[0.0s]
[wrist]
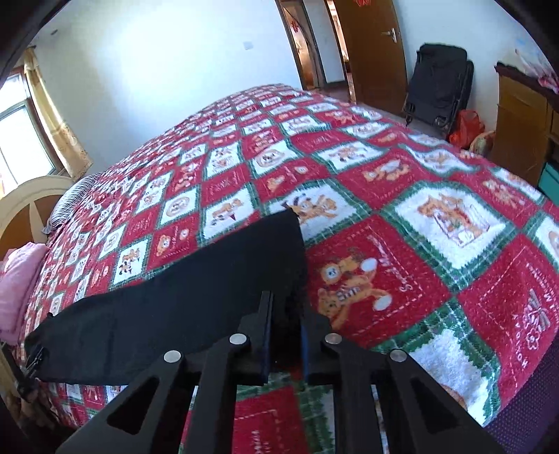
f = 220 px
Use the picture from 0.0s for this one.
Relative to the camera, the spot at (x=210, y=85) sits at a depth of 169.3 cm.
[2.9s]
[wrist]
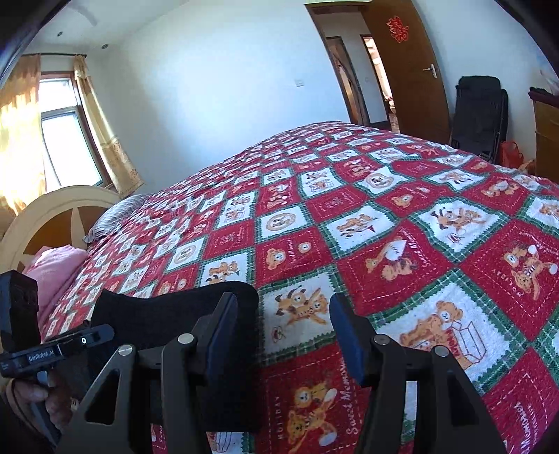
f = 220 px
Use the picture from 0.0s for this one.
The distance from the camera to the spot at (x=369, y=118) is 39.3 cm.
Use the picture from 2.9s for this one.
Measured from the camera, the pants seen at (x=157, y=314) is 18.7 cm away.
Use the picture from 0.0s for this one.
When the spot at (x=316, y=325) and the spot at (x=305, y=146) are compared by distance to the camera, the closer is the spot at (x=316, y=325).
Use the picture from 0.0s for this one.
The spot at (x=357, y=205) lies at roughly 17.6 cm from the camera.
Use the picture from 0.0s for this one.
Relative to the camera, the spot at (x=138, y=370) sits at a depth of 13.4 cm.
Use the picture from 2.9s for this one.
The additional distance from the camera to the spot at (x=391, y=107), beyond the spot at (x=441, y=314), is 324.4 cm.
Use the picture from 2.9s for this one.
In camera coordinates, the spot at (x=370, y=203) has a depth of 29.0 cm.
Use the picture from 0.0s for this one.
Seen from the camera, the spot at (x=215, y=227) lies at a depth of 26.3 cm.
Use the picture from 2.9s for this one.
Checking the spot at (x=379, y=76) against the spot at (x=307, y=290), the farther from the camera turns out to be the spot at (x=379, y=76).
